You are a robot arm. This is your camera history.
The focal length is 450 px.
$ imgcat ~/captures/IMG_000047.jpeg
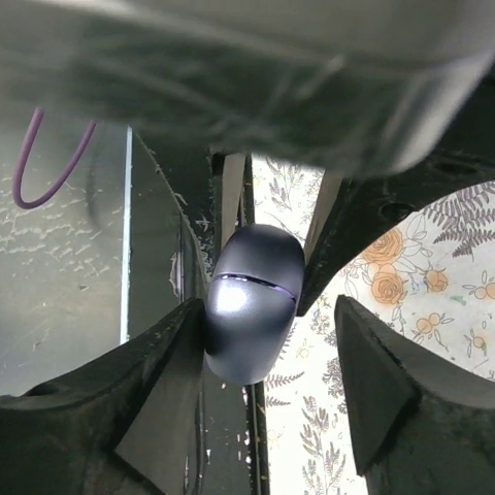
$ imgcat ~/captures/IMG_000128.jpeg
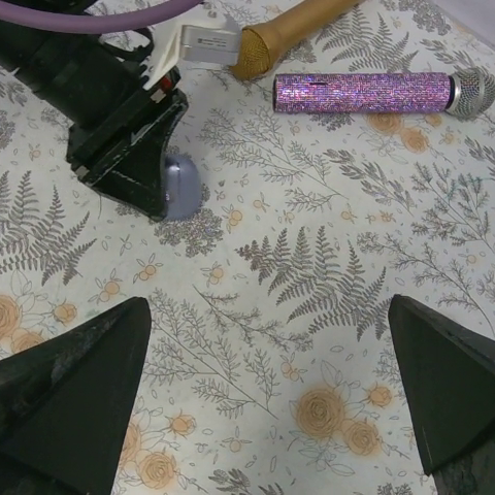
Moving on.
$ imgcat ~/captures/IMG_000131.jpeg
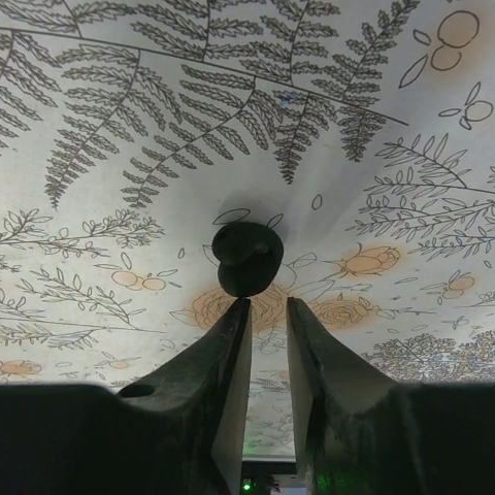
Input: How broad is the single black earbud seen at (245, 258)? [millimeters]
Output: Somewhere near 21 mm.
